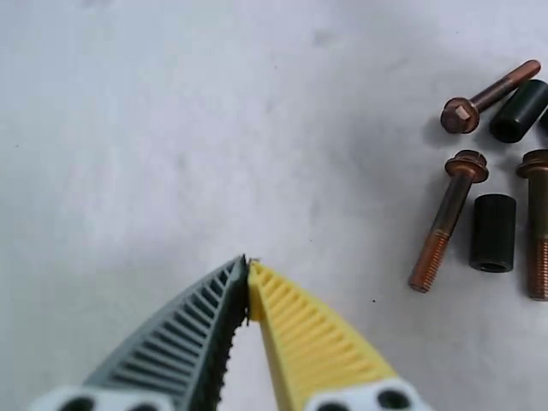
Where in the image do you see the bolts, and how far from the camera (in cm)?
[449, 219], 18.5 cm

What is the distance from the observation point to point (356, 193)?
20.0 centimetres

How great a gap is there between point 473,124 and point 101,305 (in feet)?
0.672

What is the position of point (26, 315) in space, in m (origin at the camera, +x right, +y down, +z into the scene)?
(-0.114, 0.051, 0.178)

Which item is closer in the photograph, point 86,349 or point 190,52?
point 86,349

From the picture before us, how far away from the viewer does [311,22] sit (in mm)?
245

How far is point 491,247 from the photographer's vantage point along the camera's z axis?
176 millimetres

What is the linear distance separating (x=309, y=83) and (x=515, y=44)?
5.17 inches

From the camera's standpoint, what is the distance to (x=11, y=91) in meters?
0.226

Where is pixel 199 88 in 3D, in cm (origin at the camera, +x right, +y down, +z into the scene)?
(-4.4, -6.8, 22.6)

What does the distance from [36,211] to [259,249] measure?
0.380 ft

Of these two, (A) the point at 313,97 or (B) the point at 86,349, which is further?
(A) the point at 313,97

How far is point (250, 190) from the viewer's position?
20.1cm

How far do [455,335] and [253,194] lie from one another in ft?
0.378

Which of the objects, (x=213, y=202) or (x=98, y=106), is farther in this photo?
(x=98, y=106)

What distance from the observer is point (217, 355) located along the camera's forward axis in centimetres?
9.2

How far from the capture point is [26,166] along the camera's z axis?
207 millimetres

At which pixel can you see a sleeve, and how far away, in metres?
(493, 231), 0.179 metres

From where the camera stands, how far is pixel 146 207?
198 mm
